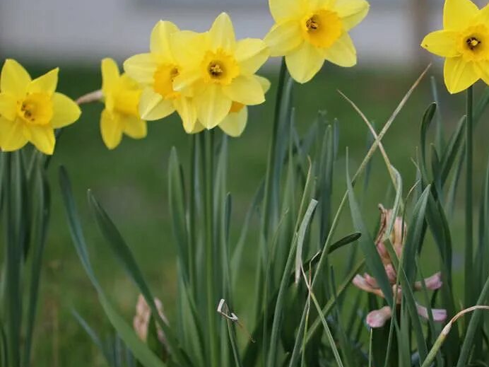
[request] Any idea how wide the yellow daffodil at pixel (217,72) is?
1. 36.5 cm
2. 8.3 cm
3. 76.6 cm
4. 17.4 cm
[reply] 2
